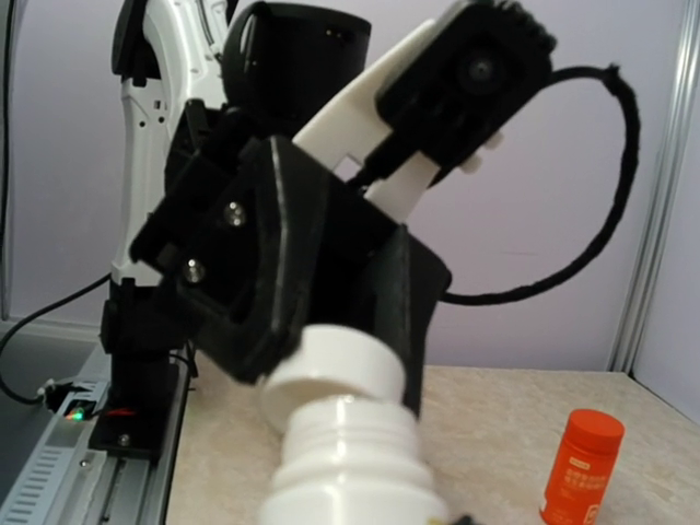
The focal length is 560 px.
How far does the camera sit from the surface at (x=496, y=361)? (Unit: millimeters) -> 910 millimeters
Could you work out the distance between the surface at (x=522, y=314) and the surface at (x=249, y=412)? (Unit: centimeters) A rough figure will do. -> 50 centimeters
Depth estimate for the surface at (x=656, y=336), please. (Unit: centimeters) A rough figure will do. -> 88 centimeters
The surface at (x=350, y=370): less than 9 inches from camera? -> yes
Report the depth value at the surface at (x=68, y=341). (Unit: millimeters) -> 708 millimeters
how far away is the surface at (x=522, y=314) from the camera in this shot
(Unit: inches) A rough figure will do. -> 35 inches
